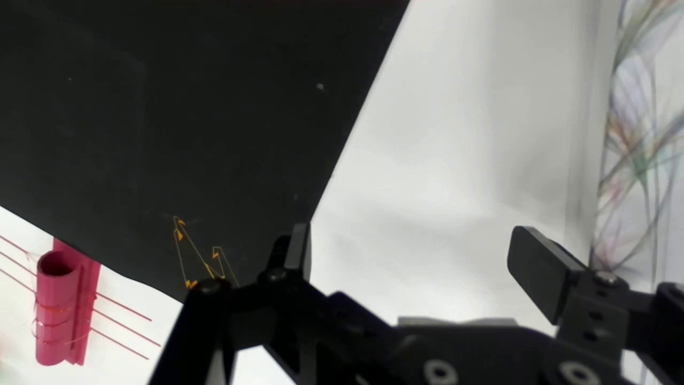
Q1. Not the pixel distance, the real one: how far is the spot at (651, 341) from the spot at (653, 41)?
A1. 97 mm

Q2. Not the pixel distance, the real one: how far is the spot at (554, 351) from the spot at (106, 265)?
A2. 300 mm

Q3. Not the pixel distance, the real one: how far is the spot at (388, 305) from the spot at (285, 179)?
A3. 96 mm

Q4. Under 370 mm from the camera, the spot at (285, 179)? Write 1 for yes and 0 for no.
A4. 1

